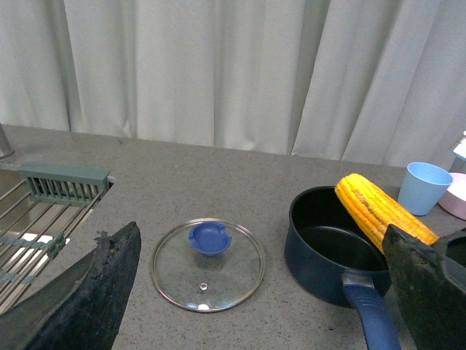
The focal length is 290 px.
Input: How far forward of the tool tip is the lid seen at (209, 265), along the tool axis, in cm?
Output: about 23.1 cm
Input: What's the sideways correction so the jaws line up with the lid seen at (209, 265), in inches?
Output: left: 1.8 in
